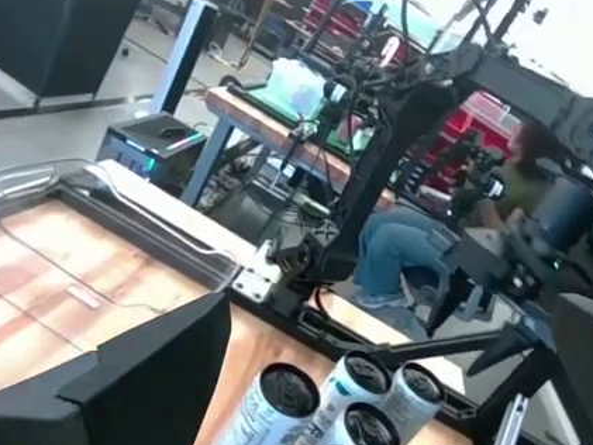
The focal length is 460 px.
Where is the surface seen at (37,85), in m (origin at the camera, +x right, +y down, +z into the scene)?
(-1.435, -0.767, 2.772)

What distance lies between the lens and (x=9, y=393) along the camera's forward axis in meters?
0.07

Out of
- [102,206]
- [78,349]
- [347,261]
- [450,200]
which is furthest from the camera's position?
[450,200]

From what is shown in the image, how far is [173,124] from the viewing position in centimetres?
205.4

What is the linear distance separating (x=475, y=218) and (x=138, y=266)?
1.41 m

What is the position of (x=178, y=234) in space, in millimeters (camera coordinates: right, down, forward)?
(-182, 19, 746)

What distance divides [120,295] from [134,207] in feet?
0.62

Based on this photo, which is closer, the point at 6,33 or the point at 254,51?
the point at 6,33

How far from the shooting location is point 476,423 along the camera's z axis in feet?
2.18

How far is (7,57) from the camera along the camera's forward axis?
277.5 centimetres

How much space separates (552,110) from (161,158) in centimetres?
151.8

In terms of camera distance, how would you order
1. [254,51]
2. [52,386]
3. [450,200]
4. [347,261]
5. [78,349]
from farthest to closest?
[254,51] > [450,200] > [347,261] > [78,349] > [52,386]

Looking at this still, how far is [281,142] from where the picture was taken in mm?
1627

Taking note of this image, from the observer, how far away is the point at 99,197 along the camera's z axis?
731 millimetres

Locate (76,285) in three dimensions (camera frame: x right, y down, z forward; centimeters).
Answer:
(-25.9, 7.5, 57.9)

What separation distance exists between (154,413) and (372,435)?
33.1cm

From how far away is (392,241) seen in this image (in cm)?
182.8

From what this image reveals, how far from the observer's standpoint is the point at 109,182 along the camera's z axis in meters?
0.78

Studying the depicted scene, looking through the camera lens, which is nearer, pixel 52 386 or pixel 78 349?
pixel 52 386

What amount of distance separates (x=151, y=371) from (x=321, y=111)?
174.3 cm

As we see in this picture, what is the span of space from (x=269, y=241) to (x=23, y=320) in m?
0.43

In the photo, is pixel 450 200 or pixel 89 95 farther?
pixel 89 95

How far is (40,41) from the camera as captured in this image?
2.69m
